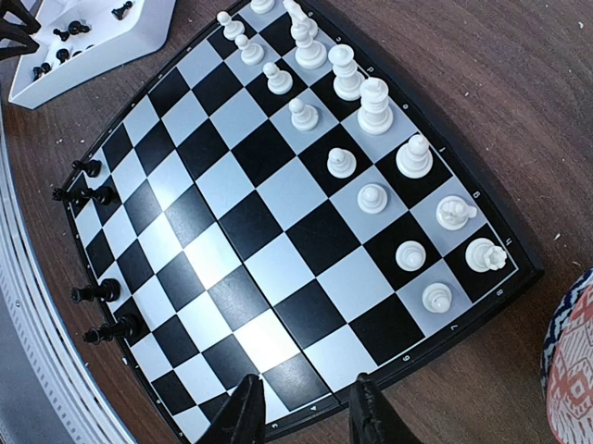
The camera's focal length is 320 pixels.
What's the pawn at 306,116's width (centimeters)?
That'd be about 1.5 cm.

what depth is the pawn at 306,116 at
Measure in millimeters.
Roughly 171 mm.

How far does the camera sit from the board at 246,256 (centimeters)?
The board at 246,256 sits about 18.5 cm away.

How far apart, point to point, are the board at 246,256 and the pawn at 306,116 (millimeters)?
Roughly 89 mm.

